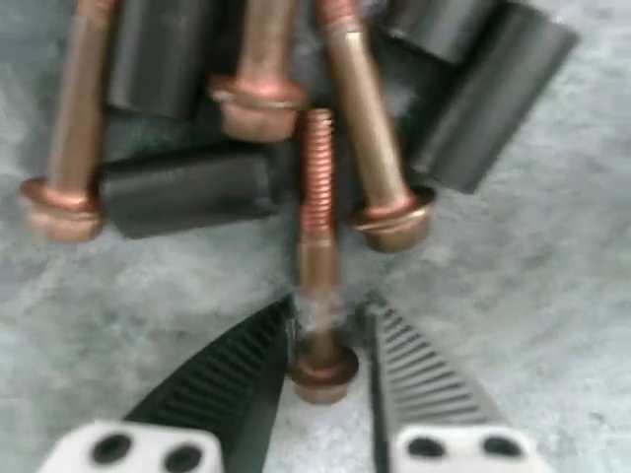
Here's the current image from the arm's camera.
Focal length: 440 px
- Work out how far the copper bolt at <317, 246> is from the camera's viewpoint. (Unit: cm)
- 10.0 centimeters
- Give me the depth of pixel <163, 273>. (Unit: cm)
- 10.6 centimeters
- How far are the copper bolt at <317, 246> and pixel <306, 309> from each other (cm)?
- 1.9 centimeters
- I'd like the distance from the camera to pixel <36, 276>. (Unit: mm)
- 106 millimeters
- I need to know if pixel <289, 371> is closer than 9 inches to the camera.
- Yes
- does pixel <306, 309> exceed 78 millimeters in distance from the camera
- Yes
